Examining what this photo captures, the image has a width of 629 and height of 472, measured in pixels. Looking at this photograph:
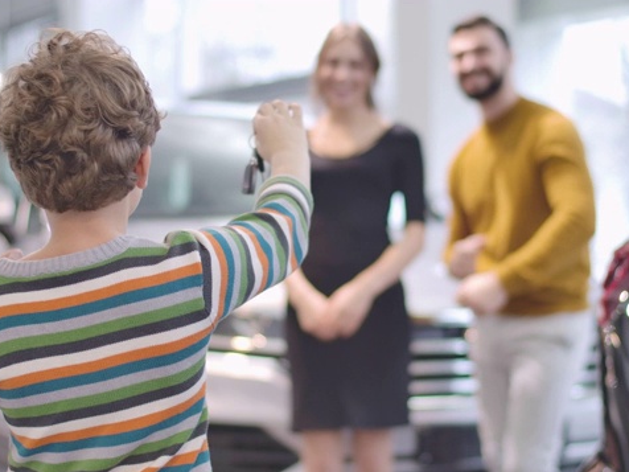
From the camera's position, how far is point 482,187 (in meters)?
3.85

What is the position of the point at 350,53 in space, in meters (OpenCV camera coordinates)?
(0.10, -0.49, 3.77)

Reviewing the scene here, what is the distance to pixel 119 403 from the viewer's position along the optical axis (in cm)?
171

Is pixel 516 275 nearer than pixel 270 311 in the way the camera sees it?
Yes

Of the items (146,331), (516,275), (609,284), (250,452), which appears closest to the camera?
(146,331)

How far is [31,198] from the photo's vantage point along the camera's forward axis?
1748mm

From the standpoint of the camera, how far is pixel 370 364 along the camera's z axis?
372cm

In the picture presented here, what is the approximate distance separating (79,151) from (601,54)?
8105 millimetres

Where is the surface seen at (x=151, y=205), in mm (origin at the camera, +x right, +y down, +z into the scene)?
(-596, -111, 5168)

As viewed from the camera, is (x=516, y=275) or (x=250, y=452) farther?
(x=250, y=452)

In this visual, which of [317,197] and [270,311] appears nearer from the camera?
[317,197]

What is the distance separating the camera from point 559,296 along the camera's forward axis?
12.3 feet

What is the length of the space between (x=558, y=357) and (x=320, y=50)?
104 centimetres

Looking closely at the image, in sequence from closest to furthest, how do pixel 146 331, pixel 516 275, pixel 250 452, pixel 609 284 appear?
pixel 146 331 < pixel 609 284 < pixel 516 275 < pixel 250 452

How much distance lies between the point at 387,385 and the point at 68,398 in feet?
6.82

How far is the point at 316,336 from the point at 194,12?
11.8 meters

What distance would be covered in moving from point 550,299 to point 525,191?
11.6 inches

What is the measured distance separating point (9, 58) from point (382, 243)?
65.3 ft

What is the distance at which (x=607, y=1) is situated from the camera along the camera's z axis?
9.12 m

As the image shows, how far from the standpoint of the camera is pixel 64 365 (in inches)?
67.2

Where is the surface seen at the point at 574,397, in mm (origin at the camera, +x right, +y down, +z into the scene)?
(835, 519, 4529)

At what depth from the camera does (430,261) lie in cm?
510

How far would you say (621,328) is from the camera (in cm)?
260
